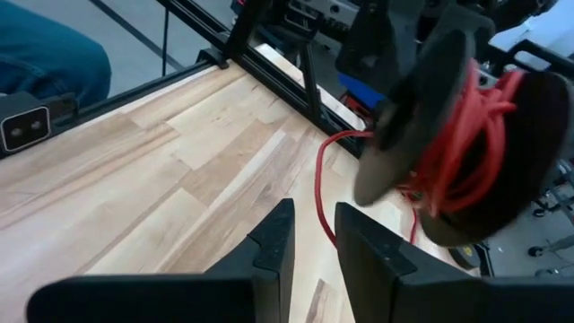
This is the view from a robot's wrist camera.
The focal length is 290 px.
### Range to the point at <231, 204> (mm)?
Approximately 398 mm.

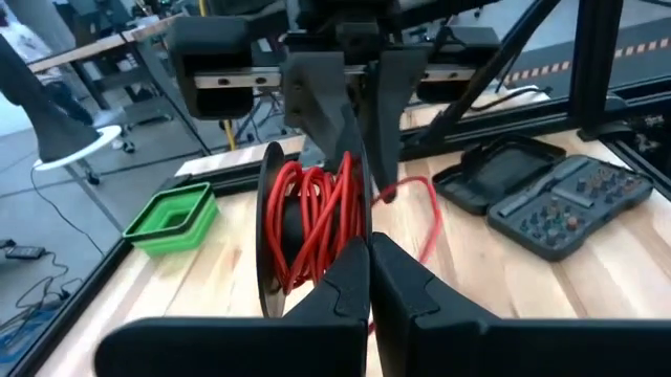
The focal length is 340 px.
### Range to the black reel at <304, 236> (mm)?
Approximately 113 mm.

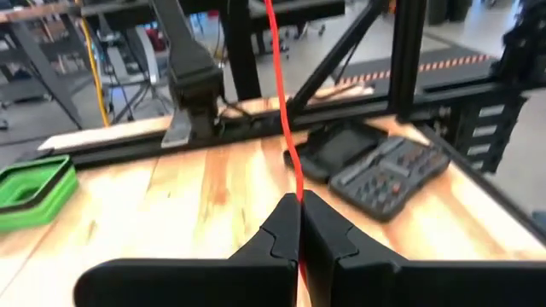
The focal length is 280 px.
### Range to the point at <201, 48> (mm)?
Approximately 447 mm.

